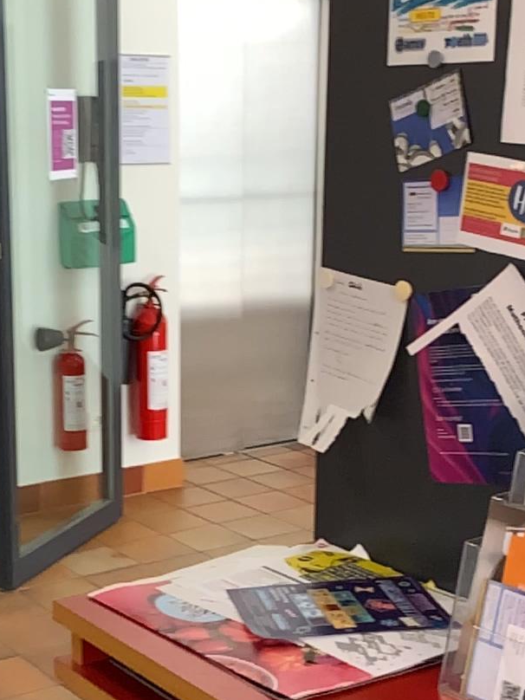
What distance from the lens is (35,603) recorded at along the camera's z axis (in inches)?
177

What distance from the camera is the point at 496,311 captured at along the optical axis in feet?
6.32

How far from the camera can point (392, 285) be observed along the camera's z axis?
6.98ft

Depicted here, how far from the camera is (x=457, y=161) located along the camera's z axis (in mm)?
1984

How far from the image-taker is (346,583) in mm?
2064

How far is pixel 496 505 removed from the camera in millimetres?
1867

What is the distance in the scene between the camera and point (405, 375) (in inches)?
82.7

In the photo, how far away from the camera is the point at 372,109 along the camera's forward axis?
210cm
